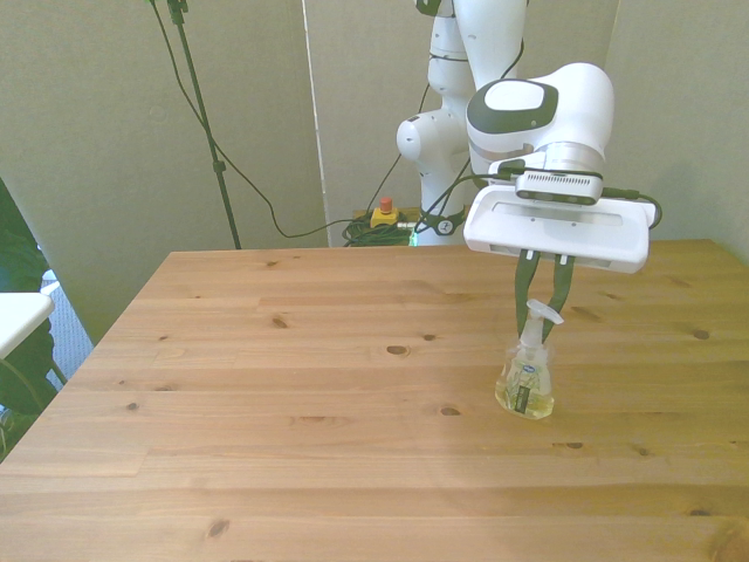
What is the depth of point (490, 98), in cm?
56.3
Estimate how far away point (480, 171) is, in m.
0.647
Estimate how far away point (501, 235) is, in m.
0.541
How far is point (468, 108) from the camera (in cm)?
58.3
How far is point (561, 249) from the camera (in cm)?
51.4
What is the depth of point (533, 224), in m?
0.534
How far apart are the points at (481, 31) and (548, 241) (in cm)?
35.3
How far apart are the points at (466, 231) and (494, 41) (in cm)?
32.2
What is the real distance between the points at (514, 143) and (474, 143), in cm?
5.3
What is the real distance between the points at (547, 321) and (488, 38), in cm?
43.7
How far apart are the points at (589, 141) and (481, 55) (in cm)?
25.9
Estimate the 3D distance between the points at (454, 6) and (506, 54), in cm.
10.4
